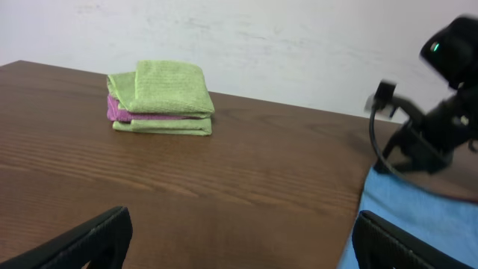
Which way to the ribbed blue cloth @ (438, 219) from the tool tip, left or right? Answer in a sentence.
To grasp the ribbed blue cloth @ (438, 219), the jaws have to slide right.
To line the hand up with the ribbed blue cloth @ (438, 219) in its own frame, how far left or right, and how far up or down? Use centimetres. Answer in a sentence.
The in-plane displacement from the gripper axis to the ribbed blue cloth @ (438, 219) amounts to 29.4cm right and 19.6cm down.
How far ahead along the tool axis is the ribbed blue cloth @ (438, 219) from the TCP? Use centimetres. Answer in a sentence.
Along the gripper's pointing direction, the ribbed blue cloth @ (438, 219) lies ahead of the fingertips by 19.4cm.
